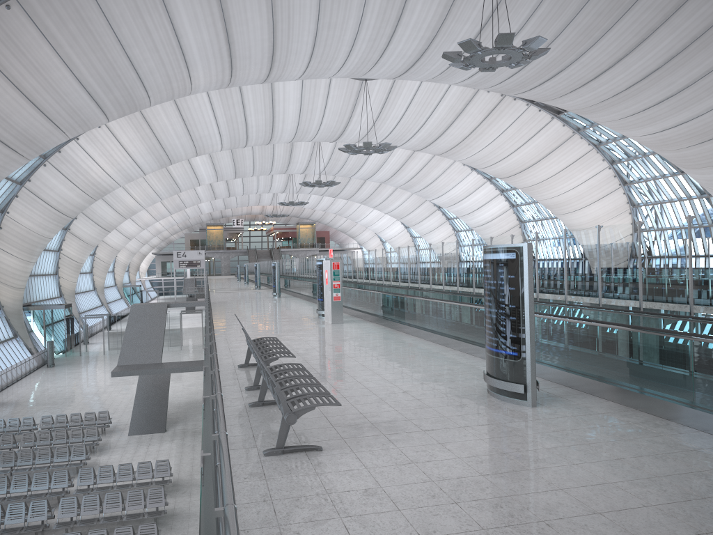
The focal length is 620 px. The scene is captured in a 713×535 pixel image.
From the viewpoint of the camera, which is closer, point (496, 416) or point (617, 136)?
point (496, 416)

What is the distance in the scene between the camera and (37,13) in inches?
866

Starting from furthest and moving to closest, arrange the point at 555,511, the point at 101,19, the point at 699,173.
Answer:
the point at 699,173
the point at 101,19
the point at 555,511

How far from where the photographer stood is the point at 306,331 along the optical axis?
617 inches

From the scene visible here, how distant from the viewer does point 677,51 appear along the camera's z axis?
30.1 meters

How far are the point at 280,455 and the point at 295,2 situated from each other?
23702 millimetres

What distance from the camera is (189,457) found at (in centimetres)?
2182

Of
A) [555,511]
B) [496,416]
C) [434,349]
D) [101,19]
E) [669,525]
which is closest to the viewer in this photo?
[669,525]

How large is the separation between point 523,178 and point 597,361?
1881 inches

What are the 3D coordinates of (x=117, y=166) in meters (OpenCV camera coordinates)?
(-16.75, -7.09, 43.24)

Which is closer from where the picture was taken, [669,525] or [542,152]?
[669,525]

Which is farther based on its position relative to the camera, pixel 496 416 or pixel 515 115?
pixel 515 115

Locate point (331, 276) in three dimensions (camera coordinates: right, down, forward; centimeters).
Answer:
(-72, 27, 1753)

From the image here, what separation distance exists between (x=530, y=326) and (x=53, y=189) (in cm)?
4146

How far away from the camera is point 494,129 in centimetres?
4791

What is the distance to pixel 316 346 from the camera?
1283 centimetres

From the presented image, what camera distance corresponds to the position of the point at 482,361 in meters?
10.4

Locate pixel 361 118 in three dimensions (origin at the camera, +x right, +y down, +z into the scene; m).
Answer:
(0.39, -11.24, 46.47)

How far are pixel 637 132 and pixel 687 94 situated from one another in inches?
199

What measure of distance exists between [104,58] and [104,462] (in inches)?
616

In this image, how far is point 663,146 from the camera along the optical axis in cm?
3778

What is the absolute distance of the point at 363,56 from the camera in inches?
1202

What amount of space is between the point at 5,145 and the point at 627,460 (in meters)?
27.9
